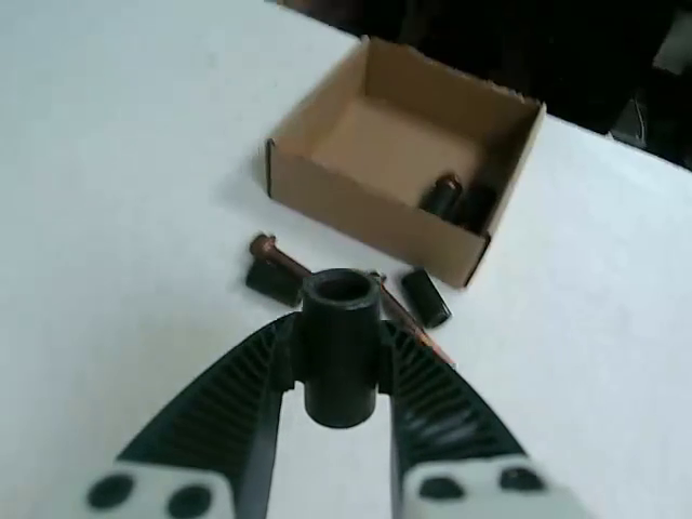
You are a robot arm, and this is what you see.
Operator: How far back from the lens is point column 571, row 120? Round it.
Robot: 90 centimetres
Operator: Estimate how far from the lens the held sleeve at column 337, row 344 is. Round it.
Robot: 12 centimetres
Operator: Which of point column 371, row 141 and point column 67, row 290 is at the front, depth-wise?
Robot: Point column 67, row 290
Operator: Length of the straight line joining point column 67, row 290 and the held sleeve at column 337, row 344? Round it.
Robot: 23 centimetres
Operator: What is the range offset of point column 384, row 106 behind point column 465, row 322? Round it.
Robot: 12 centimetres
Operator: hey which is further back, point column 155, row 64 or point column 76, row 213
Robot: Point column 155, row 64
